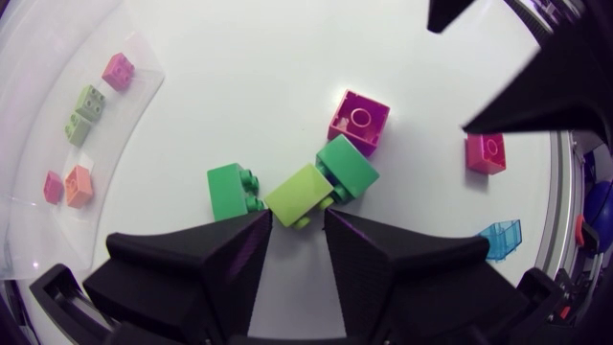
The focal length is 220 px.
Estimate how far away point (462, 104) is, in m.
0.155
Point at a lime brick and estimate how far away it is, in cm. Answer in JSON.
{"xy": [299, 195], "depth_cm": 10.6}
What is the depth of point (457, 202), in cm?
12.9
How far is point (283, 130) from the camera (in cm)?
15.3
